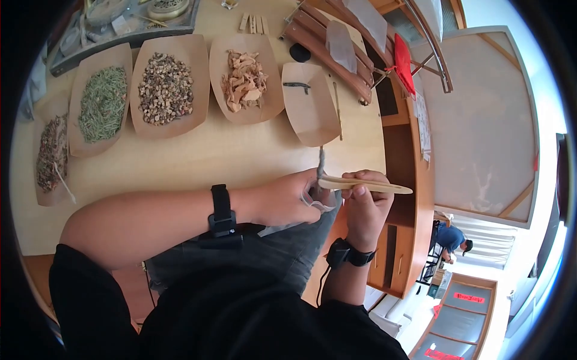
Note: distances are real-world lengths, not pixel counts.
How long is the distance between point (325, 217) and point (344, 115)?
0.296 meters

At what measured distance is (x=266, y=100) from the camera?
0.297 m

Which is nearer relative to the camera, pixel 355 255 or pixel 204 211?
pixel 204 211

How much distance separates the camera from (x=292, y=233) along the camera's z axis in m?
0.507

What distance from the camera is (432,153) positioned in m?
0.796

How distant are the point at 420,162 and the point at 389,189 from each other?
55.6 cm

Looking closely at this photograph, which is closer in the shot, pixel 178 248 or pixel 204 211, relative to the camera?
pixel 204 211

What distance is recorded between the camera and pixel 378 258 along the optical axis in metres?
0.881

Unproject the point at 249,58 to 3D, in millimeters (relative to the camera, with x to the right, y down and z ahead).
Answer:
(-74, -218, 271)

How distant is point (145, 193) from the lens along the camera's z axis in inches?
7.60

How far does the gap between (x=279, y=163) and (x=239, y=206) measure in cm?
12.6

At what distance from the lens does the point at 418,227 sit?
2.250ft

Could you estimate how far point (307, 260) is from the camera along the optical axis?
1.664 feet

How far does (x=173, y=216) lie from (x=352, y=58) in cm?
45.7

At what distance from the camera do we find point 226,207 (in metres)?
0.219

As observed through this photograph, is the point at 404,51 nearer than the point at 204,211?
No

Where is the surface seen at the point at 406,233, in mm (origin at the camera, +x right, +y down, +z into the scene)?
(578, 265, 756)

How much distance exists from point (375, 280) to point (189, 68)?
1.278m

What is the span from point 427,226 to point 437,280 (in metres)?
1.871

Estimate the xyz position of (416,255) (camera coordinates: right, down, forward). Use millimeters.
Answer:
(653, 393, 737)

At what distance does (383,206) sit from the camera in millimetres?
279
